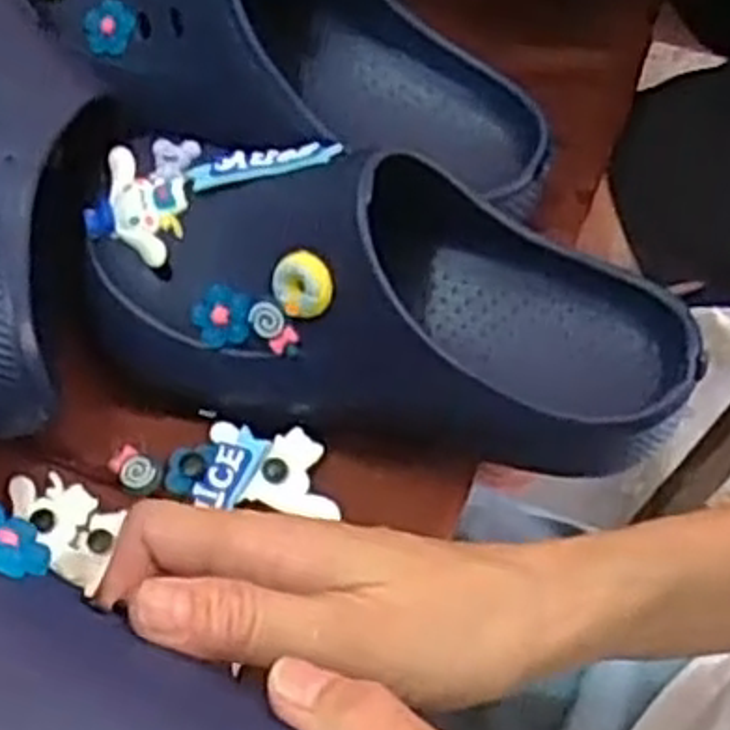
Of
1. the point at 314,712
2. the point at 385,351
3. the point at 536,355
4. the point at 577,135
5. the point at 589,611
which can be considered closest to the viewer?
the point at 314,712

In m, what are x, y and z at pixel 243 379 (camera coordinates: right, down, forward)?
(-0.049, 0.006, 0.456)

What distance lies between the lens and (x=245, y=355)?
45.0 cm

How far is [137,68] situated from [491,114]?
167 mm

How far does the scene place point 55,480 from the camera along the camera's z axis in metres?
0.46

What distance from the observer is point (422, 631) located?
286mm

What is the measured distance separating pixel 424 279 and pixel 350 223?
0.240 ft

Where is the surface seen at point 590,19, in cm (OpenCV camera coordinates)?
(11.7, -17.9, 59.7)

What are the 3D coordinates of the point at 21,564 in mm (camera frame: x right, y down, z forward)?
(-87, 50, 281)

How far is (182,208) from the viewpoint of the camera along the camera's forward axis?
469 millimetres

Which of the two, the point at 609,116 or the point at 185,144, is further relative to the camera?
the point at 609,116

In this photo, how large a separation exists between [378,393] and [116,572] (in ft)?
0.51

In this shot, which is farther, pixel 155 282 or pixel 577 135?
pixel 577 135

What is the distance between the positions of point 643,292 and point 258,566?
242 mm

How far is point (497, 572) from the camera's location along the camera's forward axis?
0.30 m

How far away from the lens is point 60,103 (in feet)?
1.53

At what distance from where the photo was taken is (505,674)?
0.961 ft

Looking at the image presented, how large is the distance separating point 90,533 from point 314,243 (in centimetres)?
14.6

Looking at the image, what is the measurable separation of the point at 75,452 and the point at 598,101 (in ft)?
1.04

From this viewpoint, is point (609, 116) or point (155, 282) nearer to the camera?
point (155, 282)

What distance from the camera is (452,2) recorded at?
0.61m

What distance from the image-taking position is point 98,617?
0.28 metres

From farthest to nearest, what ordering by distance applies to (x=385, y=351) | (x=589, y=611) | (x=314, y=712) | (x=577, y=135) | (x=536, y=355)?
(x=577, y=135), (x=536, y=355), (x=385, y=351), (x=589, y=611), (x=314, y=712)
